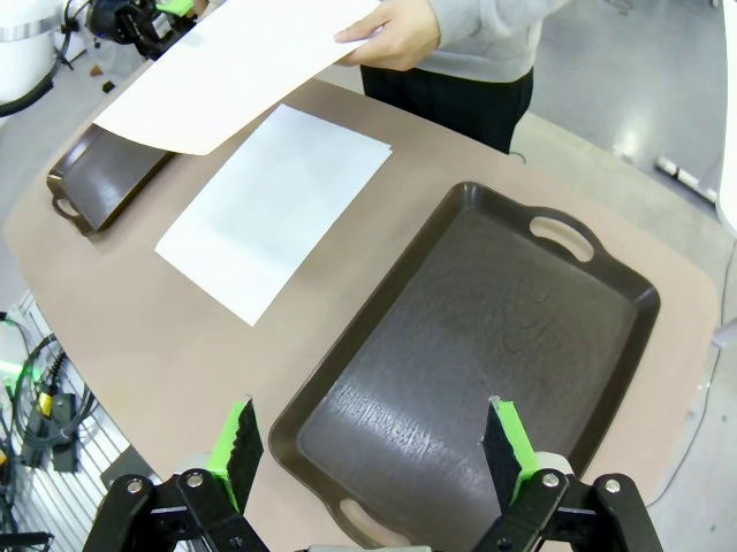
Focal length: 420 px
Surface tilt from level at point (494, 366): 1°
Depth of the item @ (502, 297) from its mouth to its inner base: 2.0 cm
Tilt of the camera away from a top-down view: 25°
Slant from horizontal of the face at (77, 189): 0°
